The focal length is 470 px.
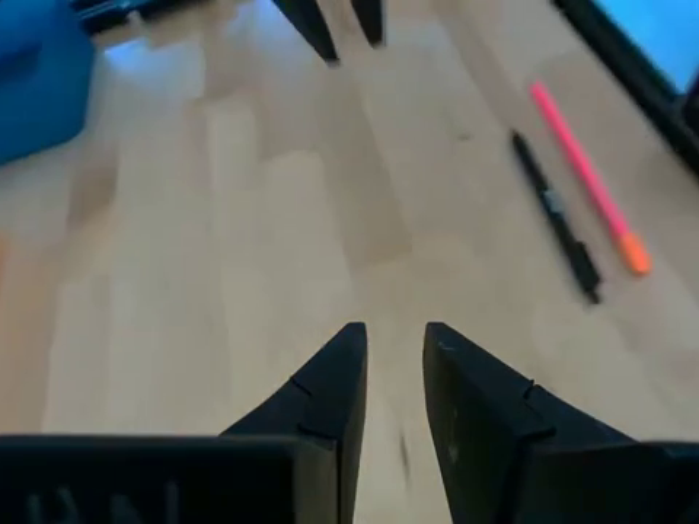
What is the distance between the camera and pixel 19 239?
428mm

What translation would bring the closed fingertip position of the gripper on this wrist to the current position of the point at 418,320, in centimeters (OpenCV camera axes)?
(3.3, 1.8, 19.2)

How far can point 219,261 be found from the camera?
362 millimetres

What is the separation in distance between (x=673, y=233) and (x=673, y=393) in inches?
4.06

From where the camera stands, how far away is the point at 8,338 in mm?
373

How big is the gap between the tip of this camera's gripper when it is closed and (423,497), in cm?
17.9

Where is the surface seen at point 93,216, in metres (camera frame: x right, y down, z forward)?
(-0.228, -0.041, 0.421)

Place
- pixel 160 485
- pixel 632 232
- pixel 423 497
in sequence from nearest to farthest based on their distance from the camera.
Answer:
pixel 160 485
pixel 423 497
pixel 632 232

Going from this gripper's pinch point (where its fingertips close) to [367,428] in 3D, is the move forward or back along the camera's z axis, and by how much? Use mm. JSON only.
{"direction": "forward", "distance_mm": 165}

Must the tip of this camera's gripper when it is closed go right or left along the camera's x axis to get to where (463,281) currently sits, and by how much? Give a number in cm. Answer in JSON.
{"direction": "right", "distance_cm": 6.4}

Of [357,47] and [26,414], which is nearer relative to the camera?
[26,414]

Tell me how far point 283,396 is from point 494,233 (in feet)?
0.900

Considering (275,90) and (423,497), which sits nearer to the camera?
(423,497)

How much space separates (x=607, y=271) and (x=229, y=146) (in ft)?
1.049

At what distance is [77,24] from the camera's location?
53.8cm

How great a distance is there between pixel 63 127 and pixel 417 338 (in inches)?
16.31

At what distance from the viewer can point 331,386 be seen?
74mm

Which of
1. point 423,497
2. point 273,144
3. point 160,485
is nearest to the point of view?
point 160,485

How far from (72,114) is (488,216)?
0.419 m

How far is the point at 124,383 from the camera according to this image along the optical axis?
1.075 ft

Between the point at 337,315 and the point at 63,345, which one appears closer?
the point at 337,315

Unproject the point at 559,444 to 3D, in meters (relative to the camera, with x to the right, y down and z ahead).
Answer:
(0.025, 0.022, 0.056)

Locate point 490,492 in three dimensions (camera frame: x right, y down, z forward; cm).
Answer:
(2.0, 3.3, 6.6)

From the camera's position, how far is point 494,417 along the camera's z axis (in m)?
0.064

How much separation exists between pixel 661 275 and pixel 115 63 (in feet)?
1.890

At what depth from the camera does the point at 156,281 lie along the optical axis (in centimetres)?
36.7

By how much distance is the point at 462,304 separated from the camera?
29.9cm
